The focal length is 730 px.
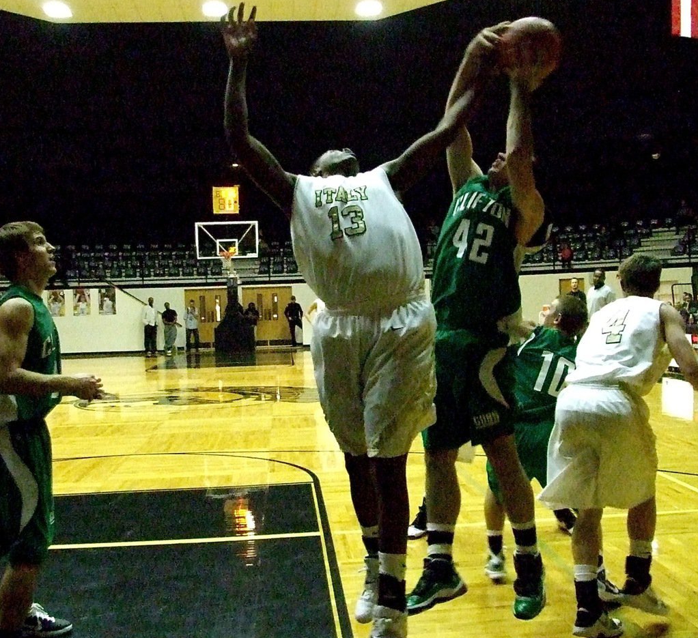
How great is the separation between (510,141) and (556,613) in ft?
5.97

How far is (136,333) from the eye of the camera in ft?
75.5

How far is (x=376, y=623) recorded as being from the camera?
219 centimetres

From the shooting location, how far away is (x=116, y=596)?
3100 millimetres

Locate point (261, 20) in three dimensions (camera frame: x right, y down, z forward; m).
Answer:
(-0.88, -3.04, 7.51)

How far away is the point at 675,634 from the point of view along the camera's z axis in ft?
8.62

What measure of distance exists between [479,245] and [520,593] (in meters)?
1.24

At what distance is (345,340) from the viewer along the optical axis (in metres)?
2.25

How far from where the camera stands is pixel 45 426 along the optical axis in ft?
8.72

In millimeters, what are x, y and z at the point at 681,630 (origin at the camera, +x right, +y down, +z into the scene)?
(1221, 1147, 2656)

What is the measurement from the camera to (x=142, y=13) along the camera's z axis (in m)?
6.91

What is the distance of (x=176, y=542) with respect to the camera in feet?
12.5

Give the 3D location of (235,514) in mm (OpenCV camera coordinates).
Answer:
(-663, 1151, 4312)

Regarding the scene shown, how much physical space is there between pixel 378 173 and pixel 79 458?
4818 millimetres

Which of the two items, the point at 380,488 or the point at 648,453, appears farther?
the point at 648,453

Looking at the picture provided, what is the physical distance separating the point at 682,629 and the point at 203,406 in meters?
7.42

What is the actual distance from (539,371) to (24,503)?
225 cm

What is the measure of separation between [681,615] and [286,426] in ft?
17.1

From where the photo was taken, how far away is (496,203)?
8.67 feet

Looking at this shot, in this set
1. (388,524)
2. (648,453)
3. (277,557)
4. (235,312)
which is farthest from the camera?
(235,312)

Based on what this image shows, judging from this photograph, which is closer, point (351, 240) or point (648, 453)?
point (351, 240)

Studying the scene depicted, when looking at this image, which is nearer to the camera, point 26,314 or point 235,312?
point 26,314

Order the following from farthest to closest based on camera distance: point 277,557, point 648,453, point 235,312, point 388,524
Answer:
point 235,312
point 277,557
point 648,453
point 388,524
